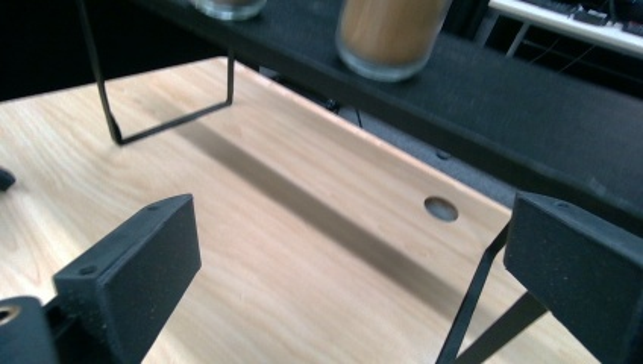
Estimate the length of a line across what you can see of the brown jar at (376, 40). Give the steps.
Actual size: about 5.6 cm
Endpoints: (335, 40), (435, 40)
Size in pixels = 435 - 335 = 100 px
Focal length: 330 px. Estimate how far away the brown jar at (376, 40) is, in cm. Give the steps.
Distance from the camera = focal length * actual size / size in pixels = 330 * 5.6 / 100 = 18.5 cm
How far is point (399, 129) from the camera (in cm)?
17.6
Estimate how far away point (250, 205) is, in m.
0.369
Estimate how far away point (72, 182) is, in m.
0.354
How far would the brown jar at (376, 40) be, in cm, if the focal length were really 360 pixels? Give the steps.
Distance from the camera = focal length * actual size / size in pixels = 360 * 5.6 / 100 = 20.2 cm
